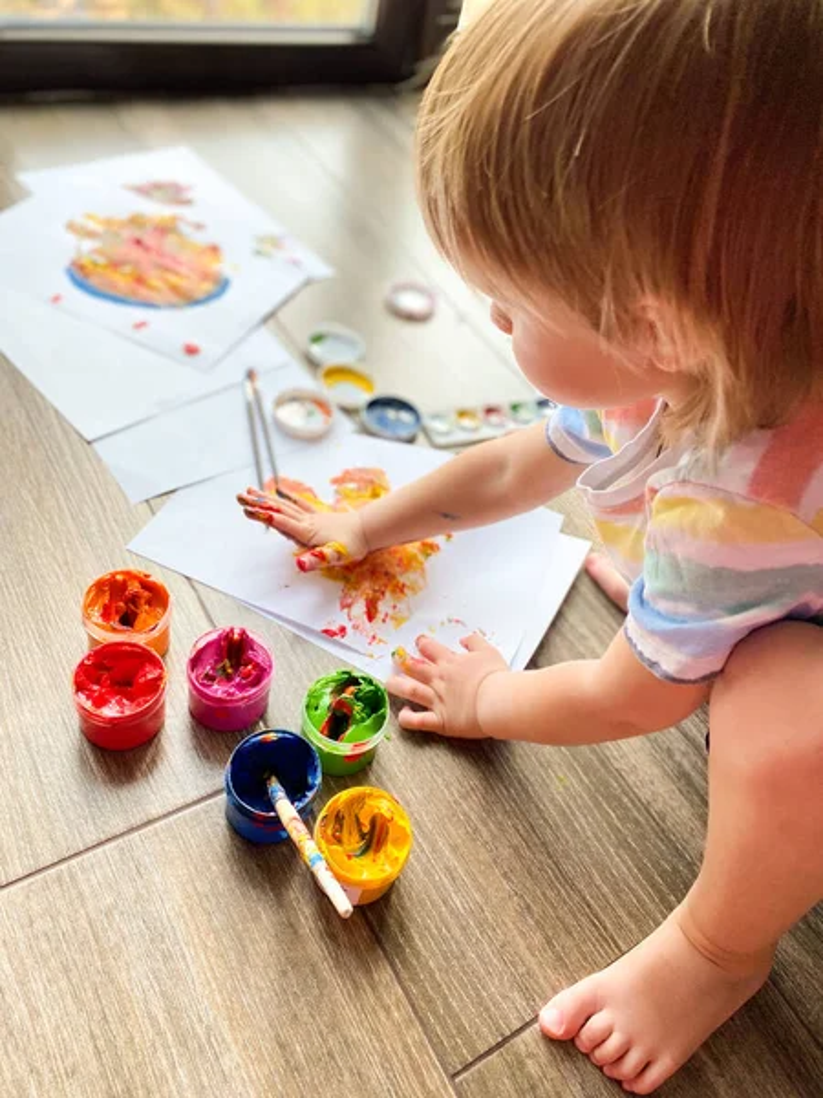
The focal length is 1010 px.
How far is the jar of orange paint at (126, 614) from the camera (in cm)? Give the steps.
Endpoints: (94, 580), (165, 657)
Physical span ≈ 8.5 cm
Span in pixels = √((165 - 94)² + (657 - 580)²) = 105 px
Depth = focal length · physical span / span in pixels = 1010 · 8.5 / 105 = 81.8 cm
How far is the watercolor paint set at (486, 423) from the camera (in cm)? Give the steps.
Endpoints: (423, 434), (549, 409)
Physical span ≈ 14.3 cm
Span in pixels = √((549 - 423)² + (434 - 409)²) = 128 px
Depth = focal length · physical span / span in pixels = 1010 · 14.3 / 128 = 112.8 cm
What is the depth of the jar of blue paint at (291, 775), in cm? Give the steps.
Endpoints: (272, 728), (272, 844)
Physical span ≈ 8.5 cm
Span in pixels = 844 - 728 = 116 px
Depth = focal length · physical span / span in pixels = 1010 · 8.5 / 116 = 74.0 cm
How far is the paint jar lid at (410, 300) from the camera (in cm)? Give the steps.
Endpoints: (385, 302), (435, 302)
Physical span ≈ 6.2 cm
Span in pixels = 435 - 385 = 50 px
Depth = focal length · physical span / span in pixels = 1010 · 6.2 / 50 = 125.2 cm
